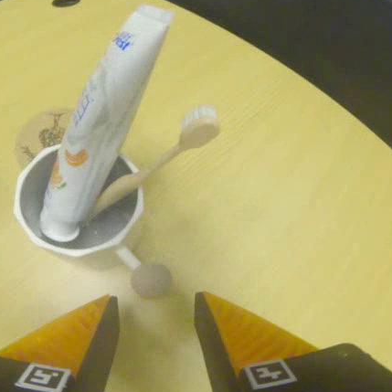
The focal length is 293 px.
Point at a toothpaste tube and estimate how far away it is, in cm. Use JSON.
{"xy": [105, 111], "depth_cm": 13.6}
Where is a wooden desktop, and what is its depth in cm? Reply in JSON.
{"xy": [319, 210], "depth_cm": 27.9}
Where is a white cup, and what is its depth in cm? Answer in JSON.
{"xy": [92, 252], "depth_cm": 14.7}
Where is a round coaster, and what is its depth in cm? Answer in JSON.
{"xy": [41, 132], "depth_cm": 29.4}
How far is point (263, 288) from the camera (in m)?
0.232
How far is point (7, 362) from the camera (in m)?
0.064
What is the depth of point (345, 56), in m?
0.352
